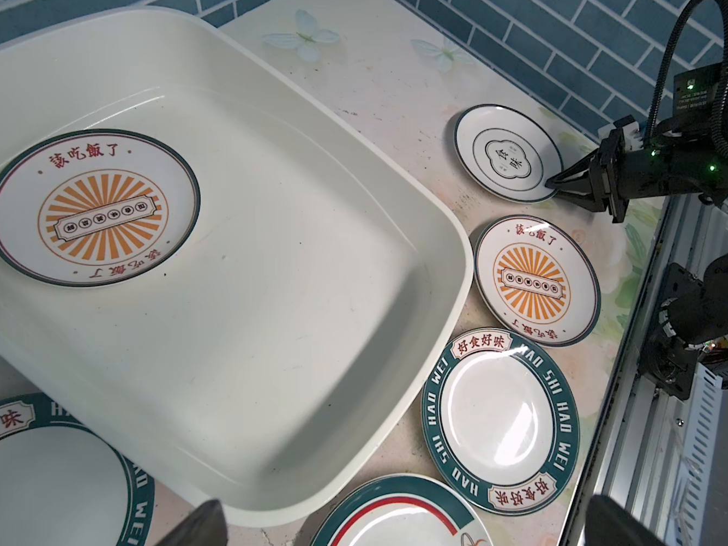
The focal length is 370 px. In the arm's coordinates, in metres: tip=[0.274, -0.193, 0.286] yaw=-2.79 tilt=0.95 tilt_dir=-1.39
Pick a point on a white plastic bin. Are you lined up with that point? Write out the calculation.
White plastic bin: pixel (291, 341)
Where the gripper would land if it went straight down: (329, 503)
Offset right in the image ≈ -0.051 m
Offset up in the image ≈ 0.138 m
Image right, in the arm's axes = (cos(yaw), sin(yaw)) = (cos(-2.79), sin(-2.79)) = (-0.939, -0.344)
Image up, in the arm's axes = (-sin(yaw), cos(yaw)) = (0.344, -0.939)
Move = offset right × image right + offset up × image up = -0.051 × (-0.939, -0.344) + 0.138 × (0.344, -0.939) = (0.095, -0.112) m
New position = tip + move = (0.274, -0.193) + (0.095, -0.112) = (0.369, -0.305) m
Distance to move = √(0.095² + (-0.112)²) = 0.147 m
Lined up (within 0.02 m)? 0.147 ≥ 0.02, so no
